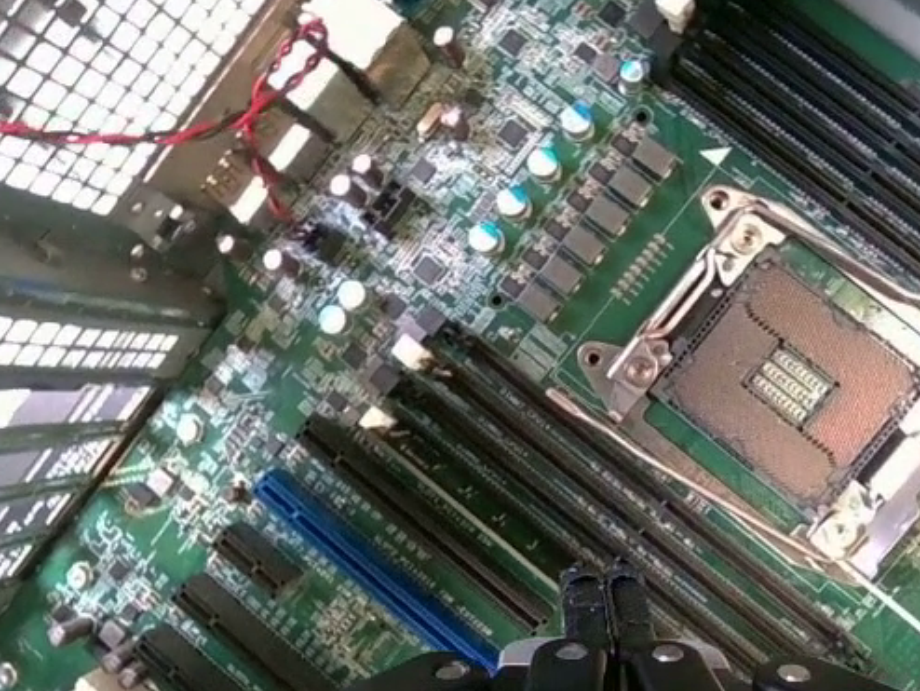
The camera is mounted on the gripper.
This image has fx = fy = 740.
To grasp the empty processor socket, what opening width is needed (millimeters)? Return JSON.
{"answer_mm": 58}
